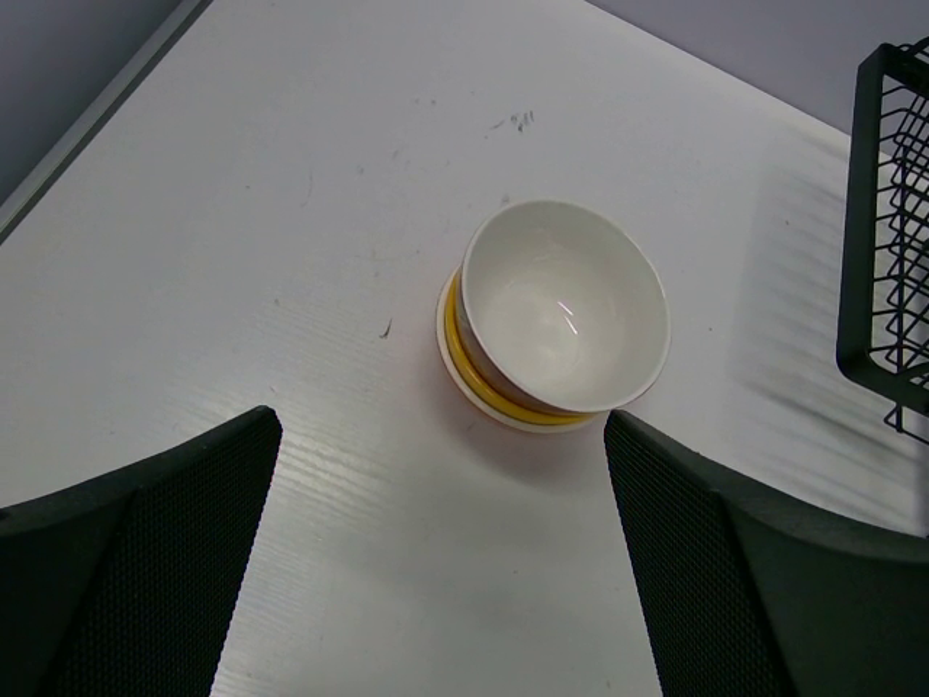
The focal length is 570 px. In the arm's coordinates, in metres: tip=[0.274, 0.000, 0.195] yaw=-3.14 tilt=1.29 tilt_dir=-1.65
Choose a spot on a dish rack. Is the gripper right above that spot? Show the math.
Dish rack: at (876, 189)
Where the gripper would land: (366, 508)
Error right in the picture ≈ 0.267 m
Error up in the picture ≈ 0.176 m
Picture right, in the arm's axes = (cos(yaw), sin(yaw)) = (cos(-3.14), sin(-3.14)) = (-1.000, -0.002)
Picture up, in the arm's axes = (-sin(yaw), cos(yaw)) = (0.002, -1.000)
Move = error right × picture right + error up × picture up = 0.267 × (-1.000, -0.002) + 0.176 × (0.002, -1.000) = (-0.267, -0.177) m
Goal = tip + move = (0.274, 0.000) + (-0.267, -0.177) = (0.007, -0.177) m
Distance to move = √((-0.267)² + (-0.177)²) = 0.320 m
Lined up (within 0.02 m)? 0.320 ≥ 0.02, so no
